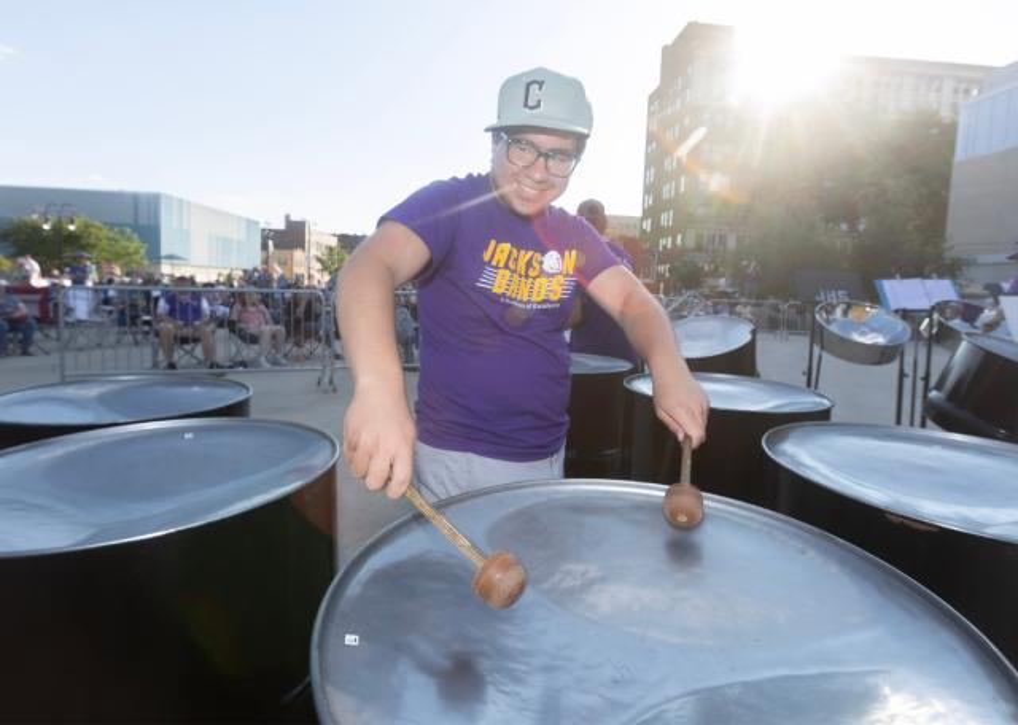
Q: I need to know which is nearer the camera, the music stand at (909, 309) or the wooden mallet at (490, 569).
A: the wooden mallet
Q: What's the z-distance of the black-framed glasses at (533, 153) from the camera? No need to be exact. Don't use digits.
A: one hundred fifty-nine centimetres
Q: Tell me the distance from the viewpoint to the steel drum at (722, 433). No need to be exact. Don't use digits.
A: two hundred thirty-nine centimetres
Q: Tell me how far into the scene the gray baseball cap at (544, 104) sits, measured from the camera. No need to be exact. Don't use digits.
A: one hundred fifty-five centimetres
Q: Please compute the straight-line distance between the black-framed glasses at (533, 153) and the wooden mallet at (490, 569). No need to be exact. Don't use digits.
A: eighty centimetres
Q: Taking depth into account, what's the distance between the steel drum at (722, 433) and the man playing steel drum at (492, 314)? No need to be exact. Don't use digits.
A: one hundred centimetres
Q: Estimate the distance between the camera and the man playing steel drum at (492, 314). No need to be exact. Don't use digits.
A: one hundred sixty-seven centimetres
